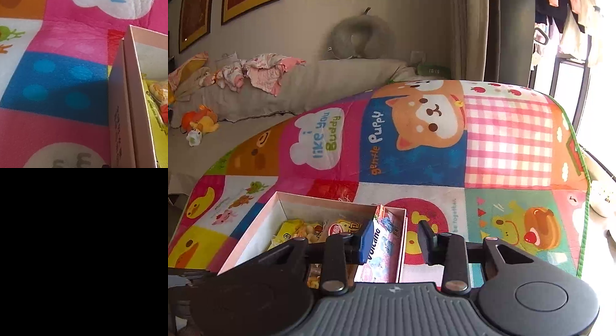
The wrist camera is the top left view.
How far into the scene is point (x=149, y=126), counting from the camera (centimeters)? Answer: Maybe 10.9 centimeters.
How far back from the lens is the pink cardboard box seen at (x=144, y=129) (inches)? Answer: 4.4 inches.
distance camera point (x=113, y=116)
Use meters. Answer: Close to 0.180 meters.
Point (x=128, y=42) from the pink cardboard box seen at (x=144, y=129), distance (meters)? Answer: I get 0.088 meters.
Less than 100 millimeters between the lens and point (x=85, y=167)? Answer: No.
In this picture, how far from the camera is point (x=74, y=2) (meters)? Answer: 0.342 meters, roughly.
